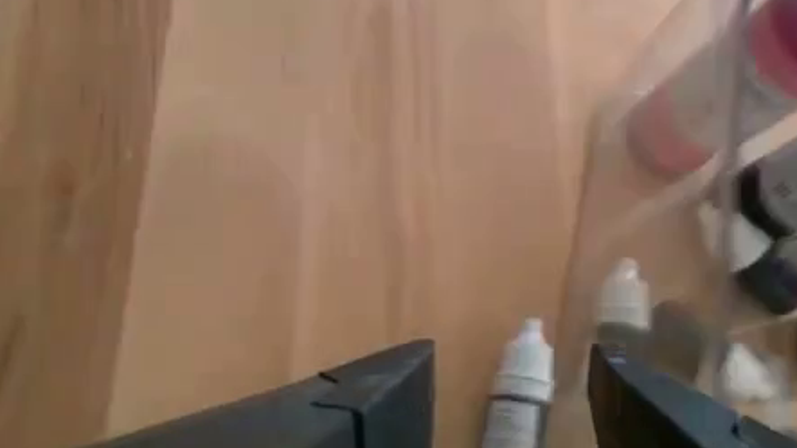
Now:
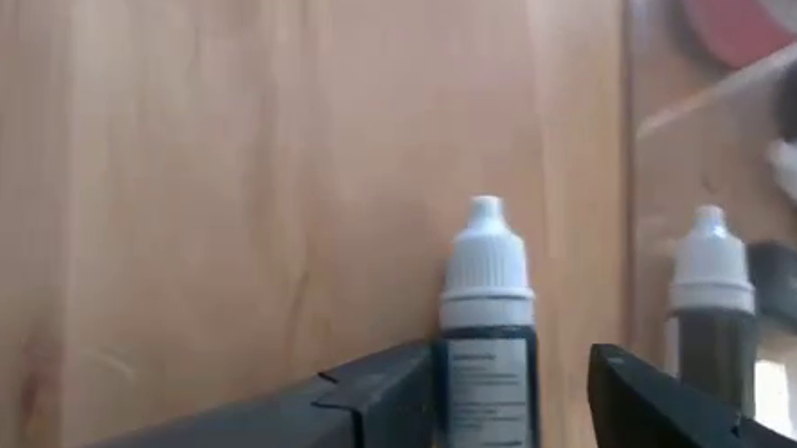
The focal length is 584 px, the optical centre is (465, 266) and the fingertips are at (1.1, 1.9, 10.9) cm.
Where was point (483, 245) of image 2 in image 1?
[526, 348]
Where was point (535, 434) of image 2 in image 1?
out of view
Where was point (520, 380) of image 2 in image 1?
[533, 428]
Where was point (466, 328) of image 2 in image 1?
[506, 395]
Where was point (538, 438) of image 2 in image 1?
out of view
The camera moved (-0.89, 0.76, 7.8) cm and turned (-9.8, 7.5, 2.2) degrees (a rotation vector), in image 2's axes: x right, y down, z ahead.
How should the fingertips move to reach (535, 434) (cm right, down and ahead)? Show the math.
Match in image 1: out of view, so can't triangulate
Depth by eye ≈ 10.0 cm
Right of the camera = (x - centre x) * depth / focal length = (535 - 465) * 10.0 / 584 = 1.2 cm
Down from the camera = (y - centre y) * depth / focal length = (434 - 266) * 10.0 / 584 = 2.9 cm
Offset = (right, down, depth) - fingertips = (1.2, 2.9, 10.0) - (1.1, 1.9, 10.9) = (0.1, 1.0, -0.9) cm
Is that point where the fingertips would close? yes
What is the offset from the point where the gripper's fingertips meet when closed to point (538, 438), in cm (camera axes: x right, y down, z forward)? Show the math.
Match in image 1: out of view, so can't triangulate
Depth by eye ≈ 10.1 cm
Right of the camera = (x - centre x) * depth / focal length = (538 - 465) * 10.1 / 584 = 1.3 cm
Down from the camera = (y - centre y) * depth / focal length = (438 - 266) * 10.1 / 584 = 3.0 cm
Offset = (right, down, depth) - fingertips = (1.3, 3.0, 10.1) - (1.1, 1.9, 10.9) = (0.2, 1.1, -0.8) cm
Is that point where the fingertips would close? yes
